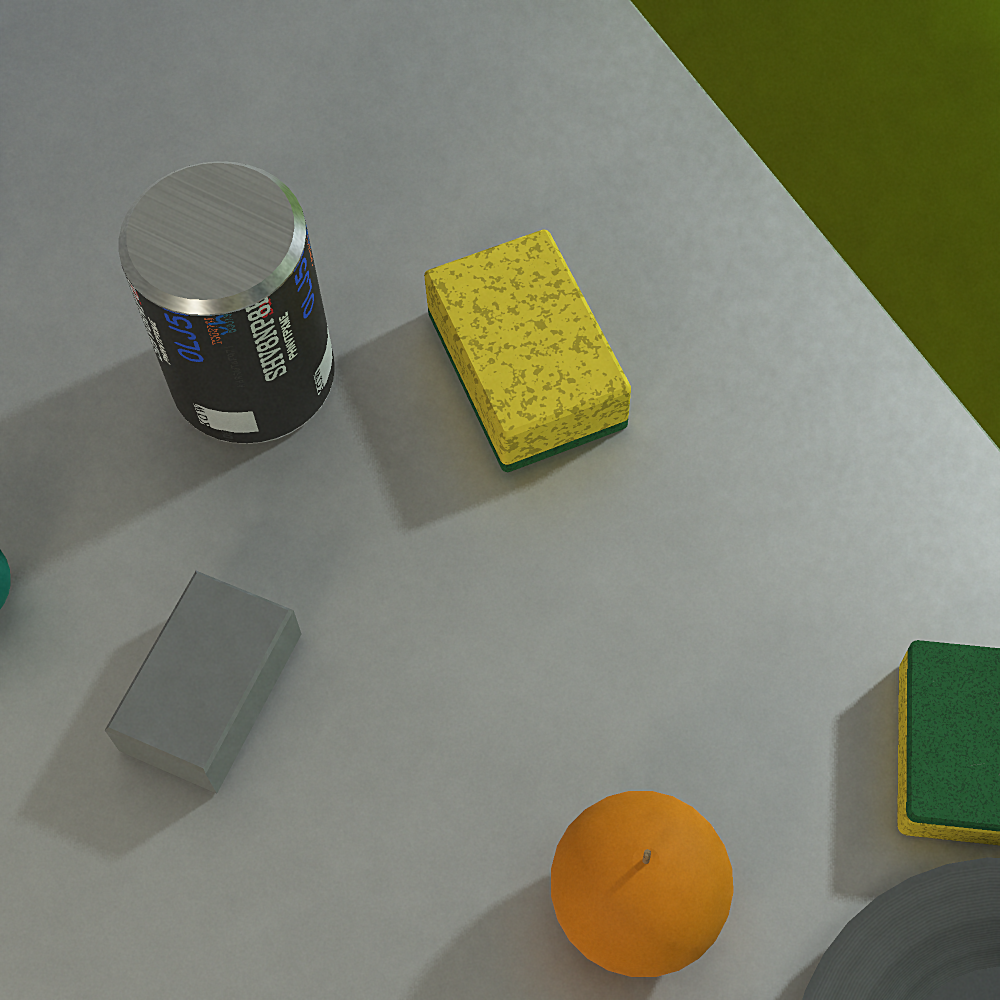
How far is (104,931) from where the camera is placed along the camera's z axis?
2.087 ft

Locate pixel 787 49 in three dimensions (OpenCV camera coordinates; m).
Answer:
(0.223, -0.350, 1.290)

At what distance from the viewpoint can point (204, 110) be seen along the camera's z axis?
820 millimetres

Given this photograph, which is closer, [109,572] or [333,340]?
[109,572]

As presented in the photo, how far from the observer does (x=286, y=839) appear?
65.1 centimetres

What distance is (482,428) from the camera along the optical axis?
0.73 meters

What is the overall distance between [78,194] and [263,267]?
0.20 meters

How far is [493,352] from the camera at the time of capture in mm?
712

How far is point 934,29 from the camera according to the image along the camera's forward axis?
1103mm

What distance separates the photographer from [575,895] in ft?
1.93

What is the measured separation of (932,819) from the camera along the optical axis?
24.59 inches

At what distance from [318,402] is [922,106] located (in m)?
0.61

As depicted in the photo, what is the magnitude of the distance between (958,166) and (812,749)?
622mm

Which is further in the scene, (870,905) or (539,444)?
(539,444)

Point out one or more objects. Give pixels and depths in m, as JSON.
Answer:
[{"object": "block", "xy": [205, 681], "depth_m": 0.653}]

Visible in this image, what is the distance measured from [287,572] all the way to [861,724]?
0.805 ft

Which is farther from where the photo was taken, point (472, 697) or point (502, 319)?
point (502, 319)

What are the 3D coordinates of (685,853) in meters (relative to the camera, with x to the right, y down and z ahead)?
(0.065, 0.124, 0.585)
